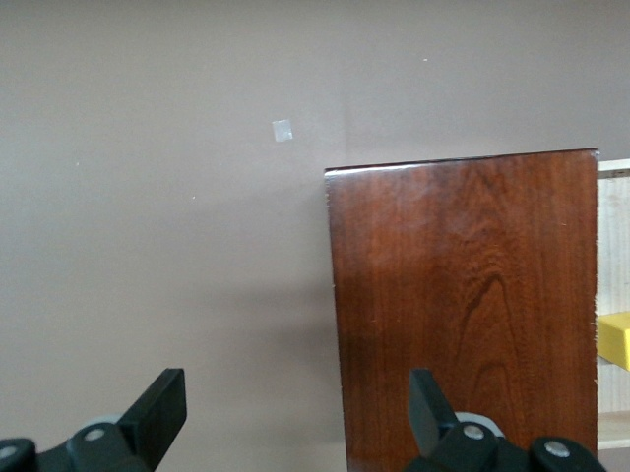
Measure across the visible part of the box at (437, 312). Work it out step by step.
Actual size ~ 25.1 cm
Edges: (337, 320), (593, 301)
Apparent size = sqrt((593 - 337)**2 + (320 - 301)**2) = 257 px
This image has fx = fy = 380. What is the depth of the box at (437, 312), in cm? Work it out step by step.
Distance from the camera = focal length * actual size / apparent size = 380 * 25.1 / 257 = 37.1 cm
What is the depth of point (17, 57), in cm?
56.0
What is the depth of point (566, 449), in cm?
9.5
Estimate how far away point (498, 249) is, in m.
0.365
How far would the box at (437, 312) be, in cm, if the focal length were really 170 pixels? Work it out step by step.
Distance from the camera = focal length * actual size / apparent size = 170 * 25.1 / 257 = 16.6 cm
